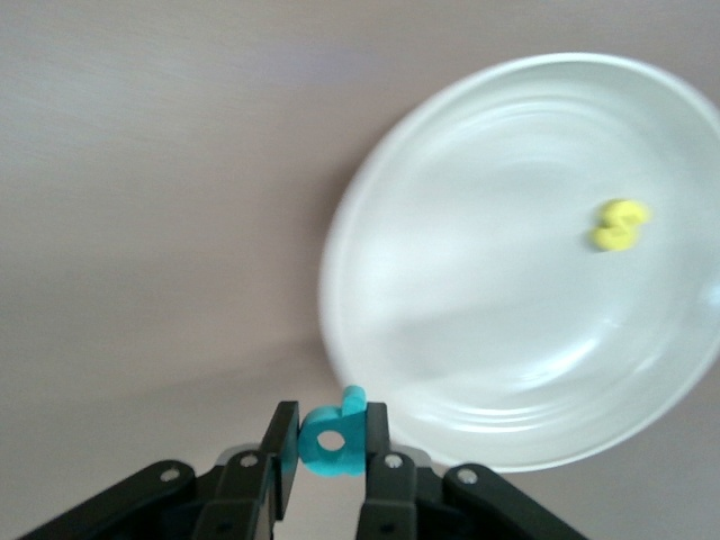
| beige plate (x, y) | (450, 225) |
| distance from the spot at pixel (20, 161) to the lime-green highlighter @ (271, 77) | not in view |
